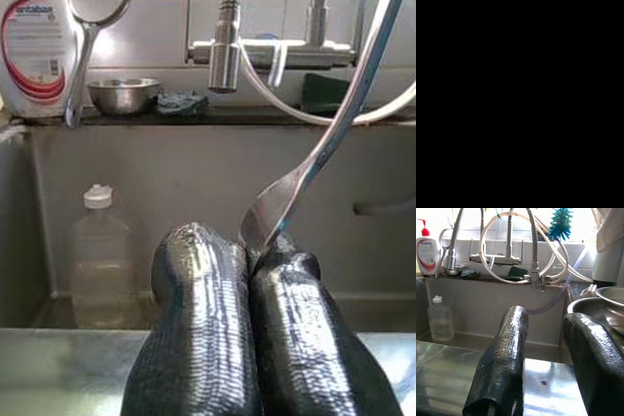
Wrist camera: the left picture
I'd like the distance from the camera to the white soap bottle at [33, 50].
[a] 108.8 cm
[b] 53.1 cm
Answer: [b] 53.1 cm
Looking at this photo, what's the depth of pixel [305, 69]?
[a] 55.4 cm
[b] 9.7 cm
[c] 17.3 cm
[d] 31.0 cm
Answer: [a] 55.4 cm
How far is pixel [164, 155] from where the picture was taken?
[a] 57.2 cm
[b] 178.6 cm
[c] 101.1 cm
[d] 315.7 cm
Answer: [a] 57.2 cm
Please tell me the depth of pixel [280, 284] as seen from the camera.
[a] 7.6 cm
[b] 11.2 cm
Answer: [a] 7.6 cm
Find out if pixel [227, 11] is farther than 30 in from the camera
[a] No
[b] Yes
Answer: [a] No
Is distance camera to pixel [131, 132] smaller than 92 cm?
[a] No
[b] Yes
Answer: [b] Yes
